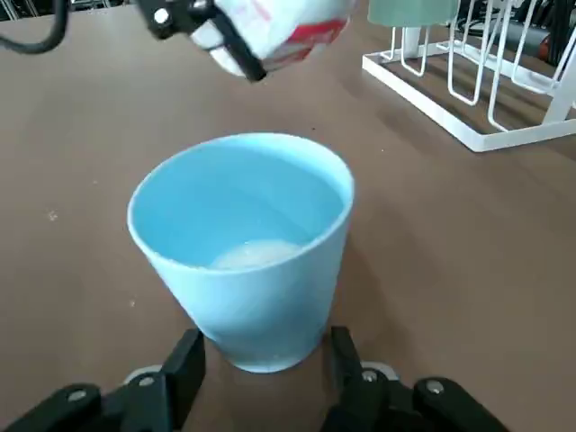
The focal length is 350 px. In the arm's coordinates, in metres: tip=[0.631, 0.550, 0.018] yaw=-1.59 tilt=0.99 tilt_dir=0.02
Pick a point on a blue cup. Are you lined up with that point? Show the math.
Blue cup: at (261, 269)
Spot straight below the gripper: (272, 351)
Error right in the image ~ 0.006 m (as if seen from straight overhead; perspective puts the point's pixel left of the landing spot)
Error up in the image ~ -0.023 m (as if seen from straight overhead; perspective puts the point's pixel above the landing spot)
Image right, in the arm's axes = (cos(yaw), sin(yaw)) = (cos(-1.59), sin(-1.59)) = (-0.019, -1.000)
Image up, in the arm's axes = (-sin(yaw), cos(yaw)) = (1.000, -0.019)
Move = error right * image right + error up * image up = 0.006 * (-0.019, -1.000) + (-0.023) * (1.000, -0.019) = (-0.023, -0.006) m
New position = tip + move = (0.631, 0.550) + (-0.023, -0.006) = (0.608, 0.544) m
Length of the move = sqrt((-0.023)**2 + (-0.006)**2) = 0.024 m
Lined up (within 0.02 m)? 0.024 >= 0.02, so no
